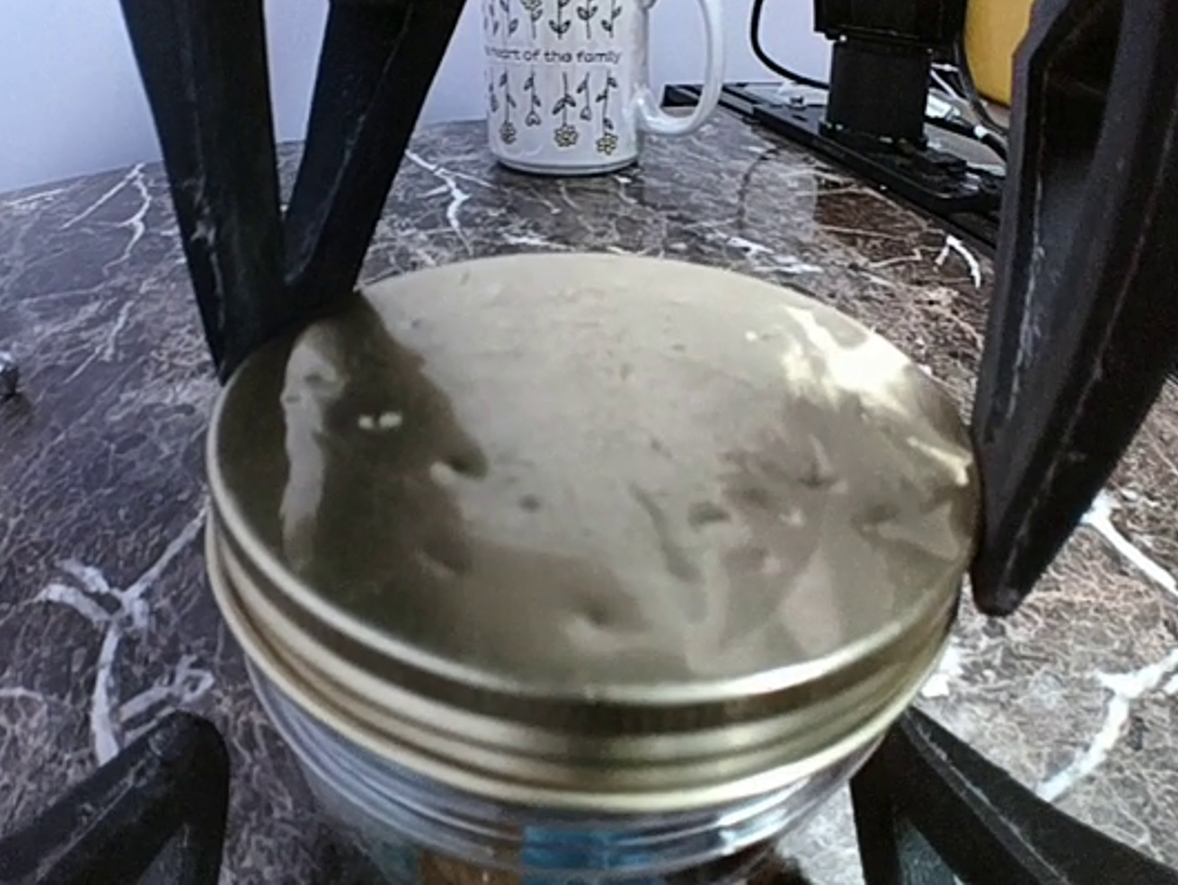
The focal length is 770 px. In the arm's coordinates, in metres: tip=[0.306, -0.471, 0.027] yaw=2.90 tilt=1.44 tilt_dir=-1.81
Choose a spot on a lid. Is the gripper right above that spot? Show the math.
Lid: pixel (592, 530)
Spot straight below the gripper: (541, 759)
Gap right in the picture ≈ 0.004 m
Gap up in the picture ≈ -0.006 m, after correcting for the viewing angle (in raw pixels, the point is above the landing spot)
Picture right, in the arm's axes = (cos(yaw), sin(yaw)) = (cos(2.90), sin(2.90)) = (-0.971, 0.239)
Picture up, in the arm's axes = (-sin(yaw), cos(yaw)) = (-0.239, -0.971)
Move = gap right × picture right + gap up × picture up = 0.004 × (-0.971, 0.239) + (-0.006) × (-0.239, -0.971) = (-0.002, 0.007) m
Goal = tip + move = (0.306, -0.471) + (-0.002, 0.007) = (0.304, -0.464) m
Distance to move = √((-0.002)² + 0.007²) = 0.007 m
Lined up (within 0.02 m)? 0.007 < 0.02, so yes
